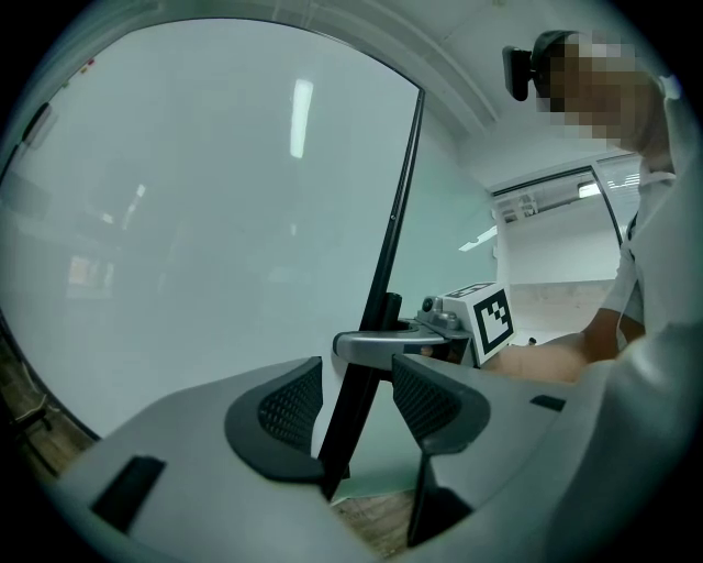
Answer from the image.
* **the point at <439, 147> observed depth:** 118 cm
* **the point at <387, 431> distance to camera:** 66 cm
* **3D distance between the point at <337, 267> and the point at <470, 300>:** 14 cm
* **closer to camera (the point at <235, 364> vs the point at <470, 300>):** the point at <235, 364>
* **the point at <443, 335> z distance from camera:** 16 cm
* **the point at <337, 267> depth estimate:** 16 cm
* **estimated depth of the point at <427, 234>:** 79 cm
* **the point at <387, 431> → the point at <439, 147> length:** 214 cm
